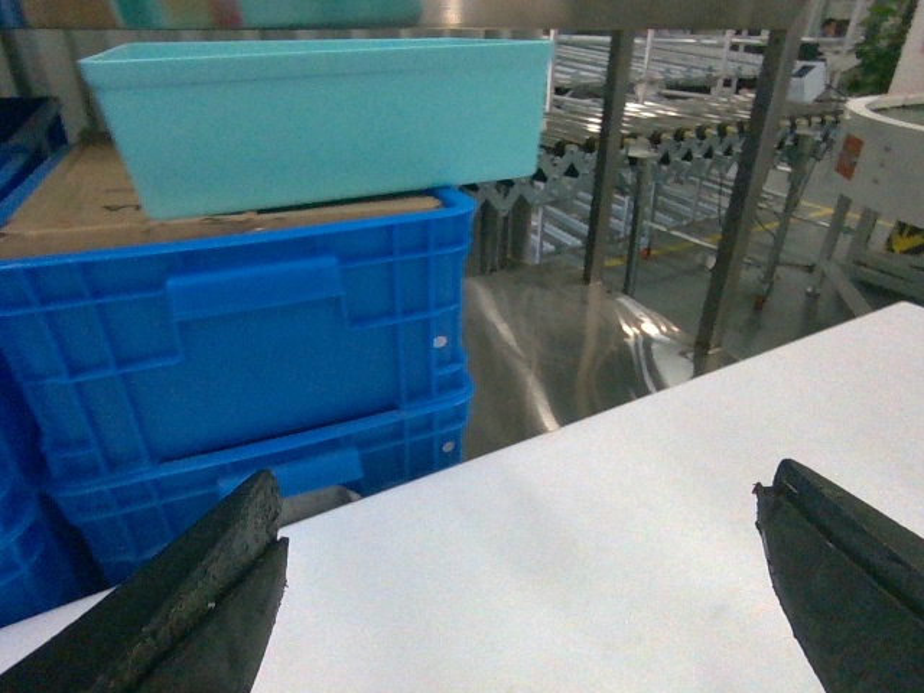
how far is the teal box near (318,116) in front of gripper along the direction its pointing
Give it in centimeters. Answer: 39.4 centimeters
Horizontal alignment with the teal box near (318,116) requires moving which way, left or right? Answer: left
